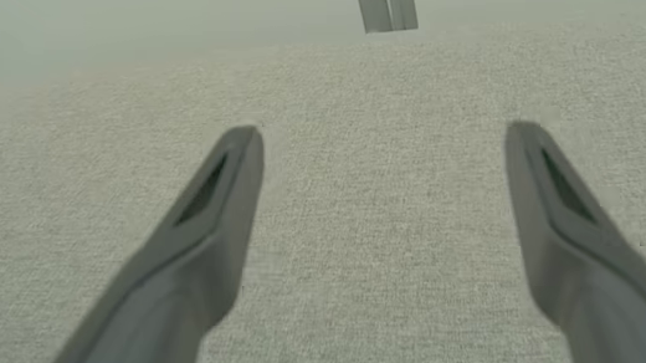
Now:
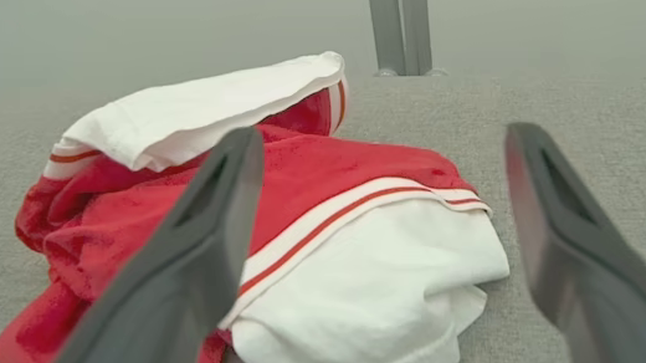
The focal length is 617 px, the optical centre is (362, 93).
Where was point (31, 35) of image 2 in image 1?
[20, 25]
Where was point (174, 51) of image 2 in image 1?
[162, 30]
